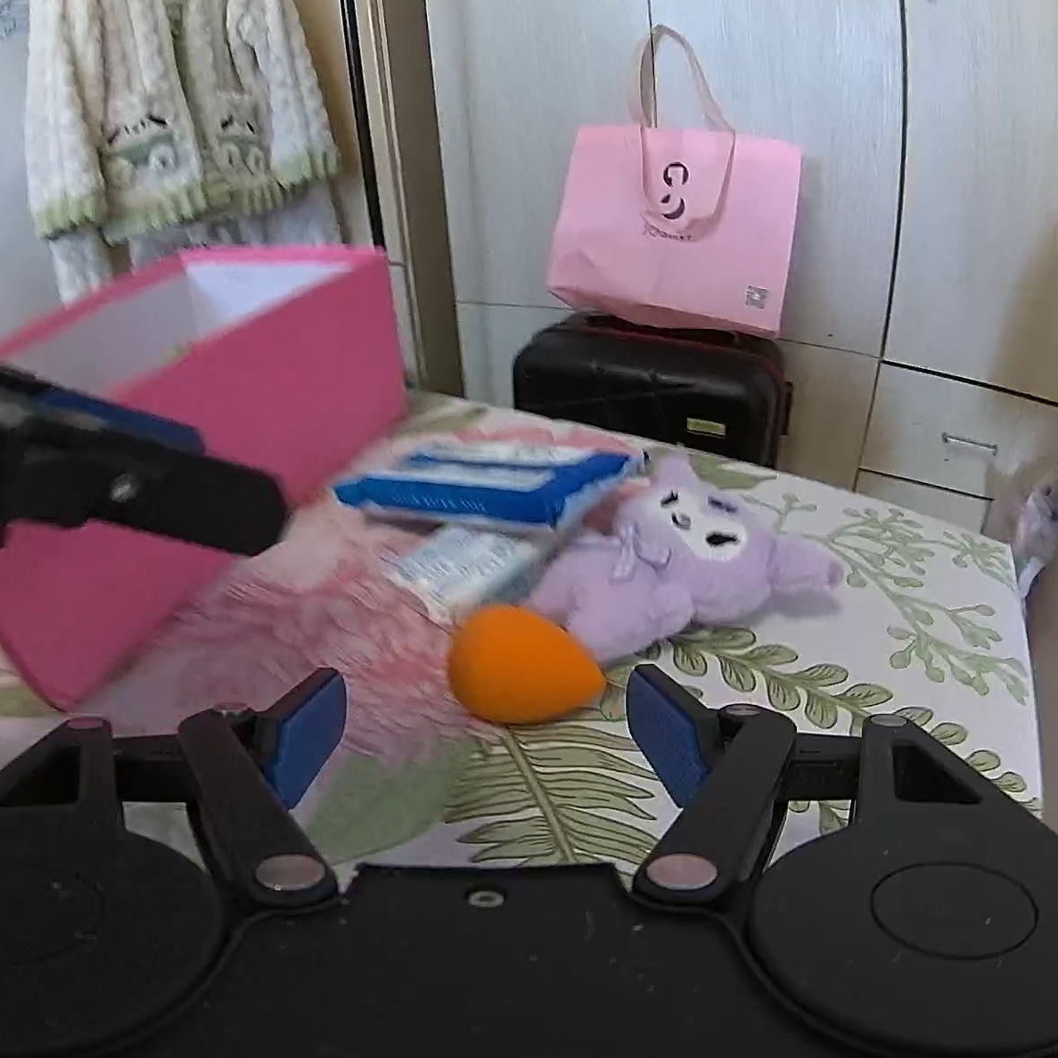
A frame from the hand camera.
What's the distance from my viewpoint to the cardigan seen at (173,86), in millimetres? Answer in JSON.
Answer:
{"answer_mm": 803}
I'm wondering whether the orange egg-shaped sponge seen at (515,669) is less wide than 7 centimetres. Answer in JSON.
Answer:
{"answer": true}
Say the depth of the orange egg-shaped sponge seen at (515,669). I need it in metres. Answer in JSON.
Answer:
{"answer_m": 0.213}
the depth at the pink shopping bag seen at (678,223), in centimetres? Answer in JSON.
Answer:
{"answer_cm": 75.1}
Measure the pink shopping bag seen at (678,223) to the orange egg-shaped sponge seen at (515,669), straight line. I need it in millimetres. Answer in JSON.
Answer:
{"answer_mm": 726}
